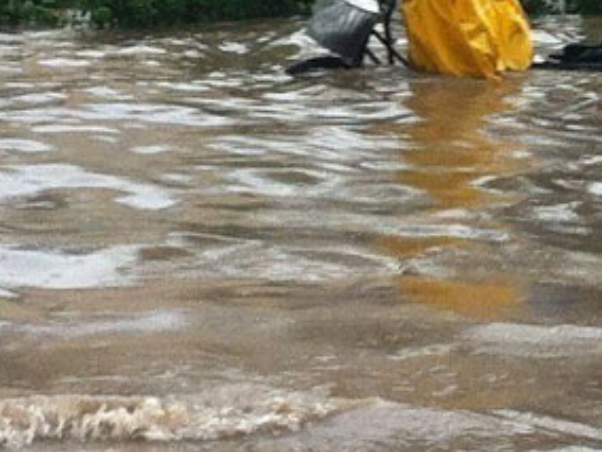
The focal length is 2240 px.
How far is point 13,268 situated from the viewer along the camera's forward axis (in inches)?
306

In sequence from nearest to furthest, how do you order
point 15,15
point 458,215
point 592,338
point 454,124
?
point 592,338, point 458,215, point 454,124, point 15,15

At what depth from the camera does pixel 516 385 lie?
653 centimetres

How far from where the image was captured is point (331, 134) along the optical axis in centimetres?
1058

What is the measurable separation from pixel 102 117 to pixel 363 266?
3.25m

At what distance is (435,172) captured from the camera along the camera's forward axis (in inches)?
383

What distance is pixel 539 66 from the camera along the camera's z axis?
12.8 m

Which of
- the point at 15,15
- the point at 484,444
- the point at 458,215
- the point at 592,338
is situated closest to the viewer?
the point at 484,444

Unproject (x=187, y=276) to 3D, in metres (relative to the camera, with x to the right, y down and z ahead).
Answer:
(-0.39, 0.17, 7.71)

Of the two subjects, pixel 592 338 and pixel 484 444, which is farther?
pixel 592 338

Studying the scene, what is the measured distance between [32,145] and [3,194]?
1.06 meters

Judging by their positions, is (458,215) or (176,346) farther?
(458,215)

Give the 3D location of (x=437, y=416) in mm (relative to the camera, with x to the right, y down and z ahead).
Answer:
(376, 524, 6169)

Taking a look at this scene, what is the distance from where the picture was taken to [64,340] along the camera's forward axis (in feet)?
22.5

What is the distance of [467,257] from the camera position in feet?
26.6

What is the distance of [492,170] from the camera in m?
9.83

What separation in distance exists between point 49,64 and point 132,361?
20.3ft

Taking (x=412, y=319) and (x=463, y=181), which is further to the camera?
(x=463, y=181)

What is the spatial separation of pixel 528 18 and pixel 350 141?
4866 millimetres

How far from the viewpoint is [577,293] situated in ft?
25.1

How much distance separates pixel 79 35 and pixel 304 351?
7.30 meters

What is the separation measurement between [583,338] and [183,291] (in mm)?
1363

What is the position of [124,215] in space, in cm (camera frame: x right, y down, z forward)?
(-68, -4, 866)
